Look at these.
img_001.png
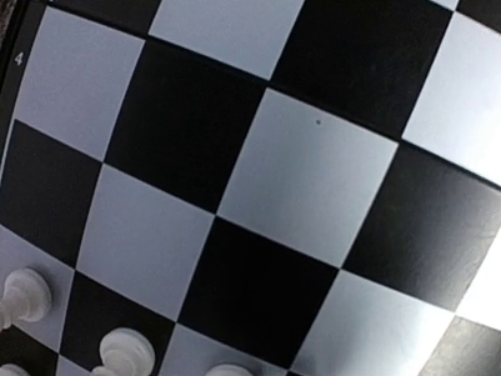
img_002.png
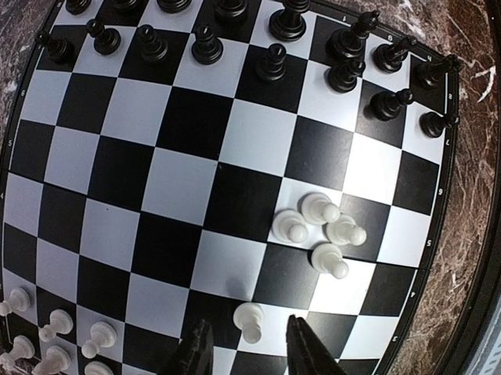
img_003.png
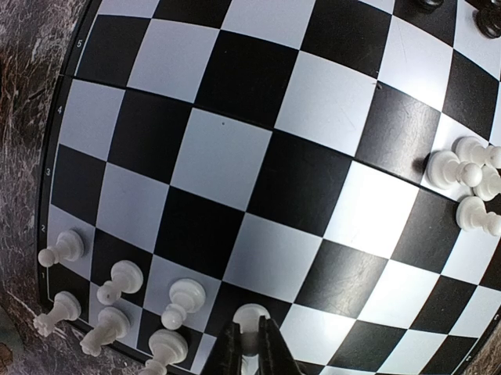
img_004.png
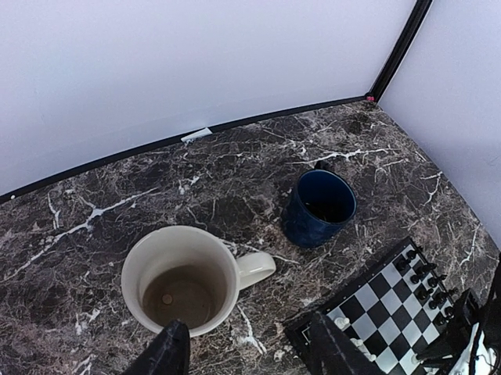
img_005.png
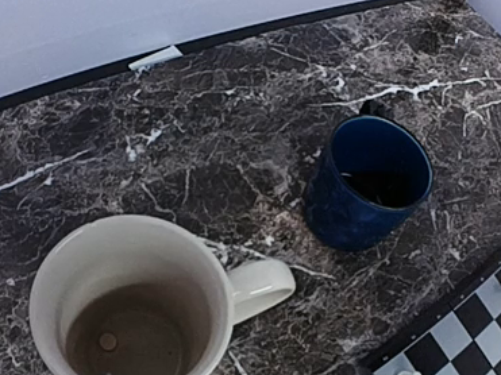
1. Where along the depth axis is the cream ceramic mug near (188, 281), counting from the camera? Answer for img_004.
31.2 cm
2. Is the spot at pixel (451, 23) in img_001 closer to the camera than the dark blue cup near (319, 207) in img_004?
Yes
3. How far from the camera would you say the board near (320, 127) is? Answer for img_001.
9.2 cm
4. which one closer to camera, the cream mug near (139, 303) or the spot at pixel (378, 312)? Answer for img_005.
The cream mug near (139, 303)
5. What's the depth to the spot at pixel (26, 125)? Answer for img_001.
10.6 cm
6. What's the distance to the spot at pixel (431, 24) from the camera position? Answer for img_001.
8.3 cm
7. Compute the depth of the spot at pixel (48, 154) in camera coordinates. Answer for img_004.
35.5 cm
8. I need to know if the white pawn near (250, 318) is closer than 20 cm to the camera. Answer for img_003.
Yes
